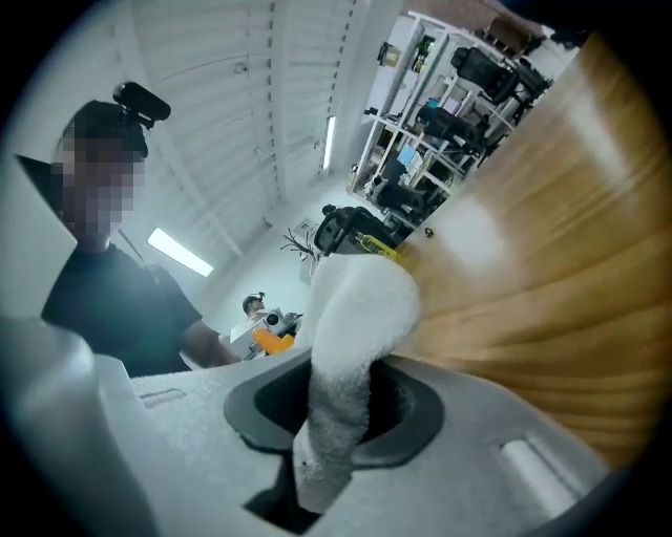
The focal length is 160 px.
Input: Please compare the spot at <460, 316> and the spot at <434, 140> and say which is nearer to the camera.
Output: The spot at <460, 316>.
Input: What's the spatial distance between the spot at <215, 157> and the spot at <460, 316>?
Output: 8.5 feet.
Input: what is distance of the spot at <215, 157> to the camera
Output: 4.8 feet.
